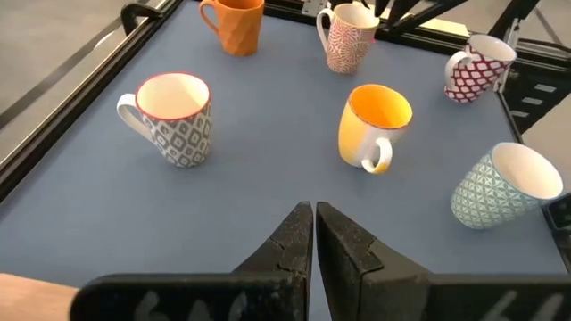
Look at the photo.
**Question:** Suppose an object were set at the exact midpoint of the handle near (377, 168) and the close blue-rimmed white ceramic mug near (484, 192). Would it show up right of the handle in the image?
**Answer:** Yes.

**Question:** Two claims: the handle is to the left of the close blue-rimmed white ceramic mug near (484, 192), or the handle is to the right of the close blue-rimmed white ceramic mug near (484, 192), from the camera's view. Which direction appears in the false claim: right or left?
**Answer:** Right.

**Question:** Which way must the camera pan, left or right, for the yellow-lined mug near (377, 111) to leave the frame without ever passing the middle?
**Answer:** Left.

